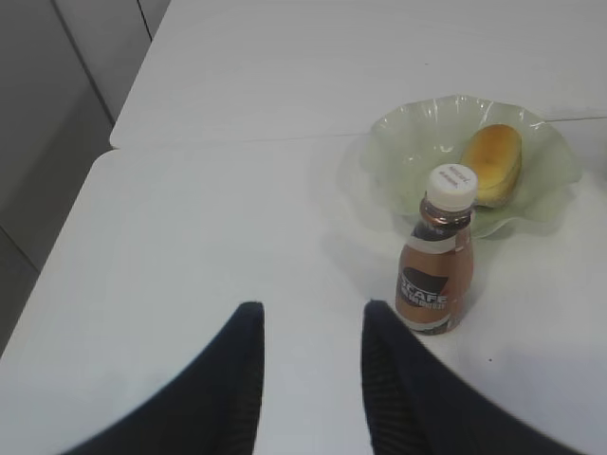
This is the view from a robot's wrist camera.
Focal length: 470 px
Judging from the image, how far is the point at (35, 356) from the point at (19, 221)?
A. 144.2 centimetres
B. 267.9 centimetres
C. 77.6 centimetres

C.

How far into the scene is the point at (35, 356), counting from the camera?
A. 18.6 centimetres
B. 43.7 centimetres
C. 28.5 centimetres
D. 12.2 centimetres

B.

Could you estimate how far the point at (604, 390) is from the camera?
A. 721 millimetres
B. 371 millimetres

B.

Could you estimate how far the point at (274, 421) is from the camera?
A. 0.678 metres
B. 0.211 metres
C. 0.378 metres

C.

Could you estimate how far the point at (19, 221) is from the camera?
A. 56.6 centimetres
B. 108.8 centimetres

B.

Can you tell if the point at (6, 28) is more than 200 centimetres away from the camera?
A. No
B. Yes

A.

